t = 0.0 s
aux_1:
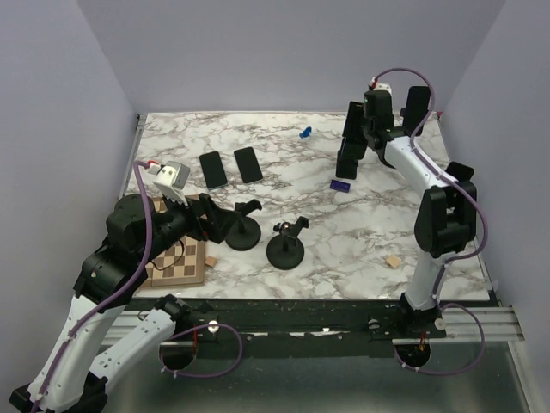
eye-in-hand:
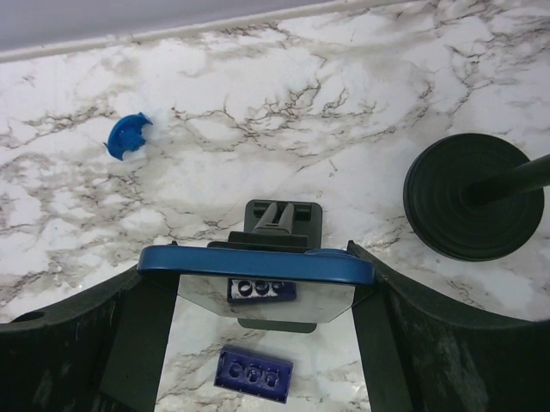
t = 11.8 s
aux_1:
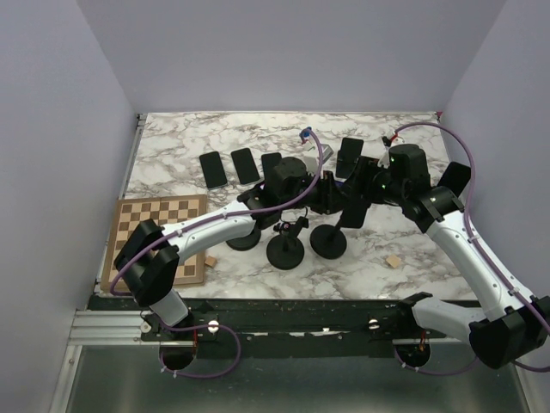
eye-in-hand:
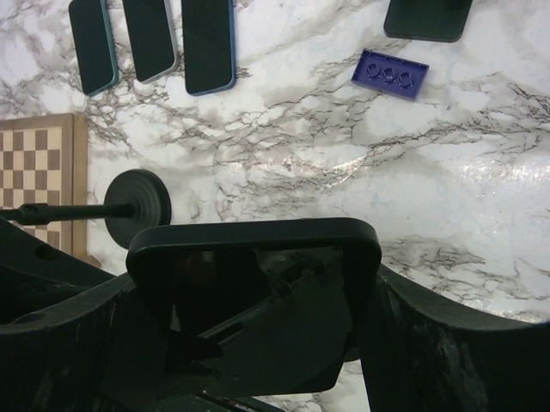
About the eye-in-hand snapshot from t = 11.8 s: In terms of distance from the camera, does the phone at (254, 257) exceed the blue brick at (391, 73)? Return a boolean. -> false
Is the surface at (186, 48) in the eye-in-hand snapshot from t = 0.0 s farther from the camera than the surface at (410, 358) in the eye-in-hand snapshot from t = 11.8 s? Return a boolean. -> true
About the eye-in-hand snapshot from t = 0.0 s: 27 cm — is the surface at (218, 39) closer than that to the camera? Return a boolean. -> false
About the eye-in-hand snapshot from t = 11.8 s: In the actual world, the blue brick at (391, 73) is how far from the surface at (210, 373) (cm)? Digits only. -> 29.9
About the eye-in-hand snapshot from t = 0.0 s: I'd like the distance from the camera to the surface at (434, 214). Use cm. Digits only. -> 28.6
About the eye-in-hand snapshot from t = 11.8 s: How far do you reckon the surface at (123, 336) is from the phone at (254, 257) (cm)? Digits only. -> 4.3
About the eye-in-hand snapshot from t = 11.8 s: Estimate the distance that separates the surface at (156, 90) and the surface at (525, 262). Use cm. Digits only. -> 45.6
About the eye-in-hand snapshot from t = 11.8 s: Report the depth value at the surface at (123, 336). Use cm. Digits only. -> 9.3
